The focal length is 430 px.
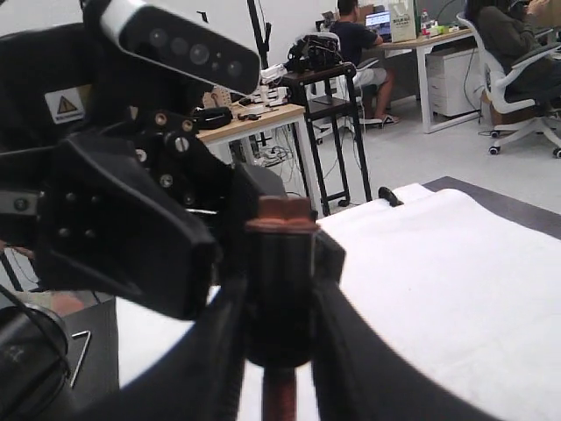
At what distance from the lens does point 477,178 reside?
2.490 metres

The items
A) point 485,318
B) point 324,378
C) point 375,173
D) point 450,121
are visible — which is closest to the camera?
point 324,378

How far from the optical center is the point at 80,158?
140 millimetres

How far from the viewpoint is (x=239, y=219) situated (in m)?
0.186

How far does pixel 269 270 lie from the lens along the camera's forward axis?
10.7 cm

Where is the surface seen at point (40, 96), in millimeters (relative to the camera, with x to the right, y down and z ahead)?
(-104, -41, 188)

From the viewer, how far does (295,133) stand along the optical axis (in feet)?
6.469

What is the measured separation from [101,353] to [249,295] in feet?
1.837

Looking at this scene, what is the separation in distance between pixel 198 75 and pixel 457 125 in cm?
361.9

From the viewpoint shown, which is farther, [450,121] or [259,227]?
[450,121]

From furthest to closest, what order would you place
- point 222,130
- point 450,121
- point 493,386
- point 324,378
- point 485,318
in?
point 450,121 → point 222,130 → point 485,318 → point 493,386 → point 324,378

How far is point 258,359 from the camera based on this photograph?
0.356 ft

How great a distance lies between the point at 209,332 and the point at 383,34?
13.560 feet

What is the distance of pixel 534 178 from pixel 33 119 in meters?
2.613

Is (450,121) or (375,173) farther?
(450,121)

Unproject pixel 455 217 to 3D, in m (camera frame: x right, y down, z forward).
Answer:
(0.290, 0.044, 0.711)

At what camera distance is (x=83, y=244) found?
0.488 ft

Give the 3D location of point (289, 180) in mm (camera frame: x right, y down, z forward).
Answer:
(70, -78, 3083)

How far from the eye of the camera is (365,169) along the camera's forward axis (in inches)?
88.79

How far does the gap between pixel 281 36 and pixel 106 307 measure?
3.264m

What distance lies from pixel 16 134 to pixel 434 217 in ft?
2.179

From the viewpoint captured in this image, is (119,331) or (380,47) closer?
(119,331)

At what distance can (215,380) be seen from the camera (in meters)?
0.070
